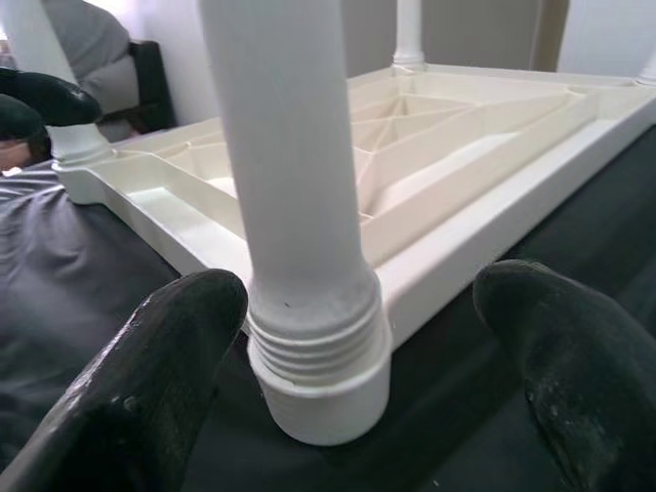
range to pixel [193, 265]: 0.221 m
straight-line distance pixel [85, 214] to pixel [193, 265]: 0.189 m
nearer item, pixel [303, 445] vs pixel [319, 201]: pixel [319, 201]
pixel [319, 201]–pixel [342, 123] distance: 0.019 m
sensor-to-pixel [556, 379] distance: 0.071 m
